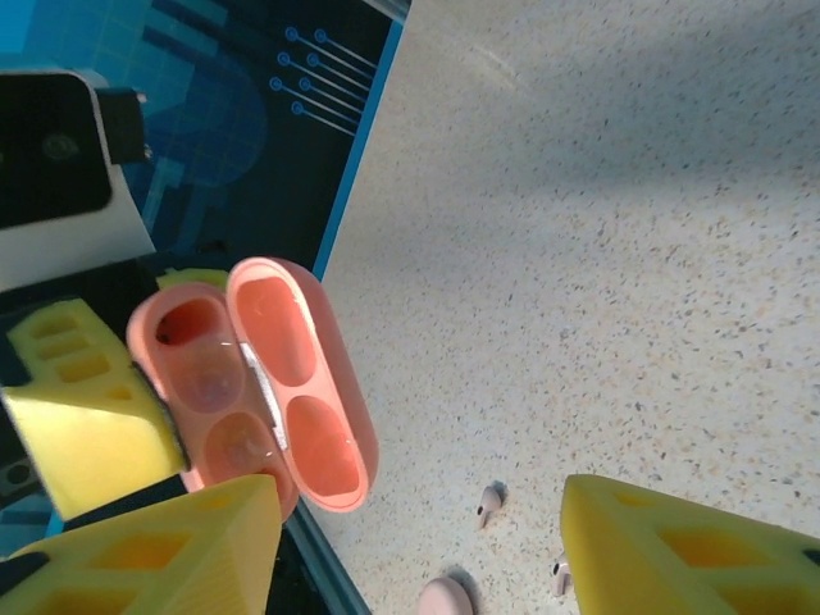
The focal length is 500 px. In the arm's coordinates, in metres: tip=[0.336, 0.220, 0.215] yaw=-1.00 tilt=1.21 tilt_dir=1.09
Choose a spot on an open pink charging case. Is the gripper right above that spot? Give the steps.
Open pink charging case: pixel (256, 383)
Going straight down, the gripper lands: right of the picture
Error right in the picture: about -0.036 m
Error up in the picture: about 0.029 m
Picture right, in the arm's axes = (cos(yaw), sin(yaw)) = (cos(-1.00), sin(-1.00)) = (0.540, -0.841)
Picture up, in the arm's axes = (-sin(yaw), cos(yaw)) = (0.841, 0.540)
Move = error right * picture right + error up * picture up = -0.036 * (0.540, -0.841) + 0.029 * (0.841, 0.540) = (0.005, 0.046) m
Goal = tip + move = (0.336, 0.220) + (0.005, 0.046) = (0.341, 0.266) m
Distance to move = sqrt(0.005^2 + 0.046^2) = 0.046 m
Lined up (within 0.02 m)? 0.046 >= 0.02, so no
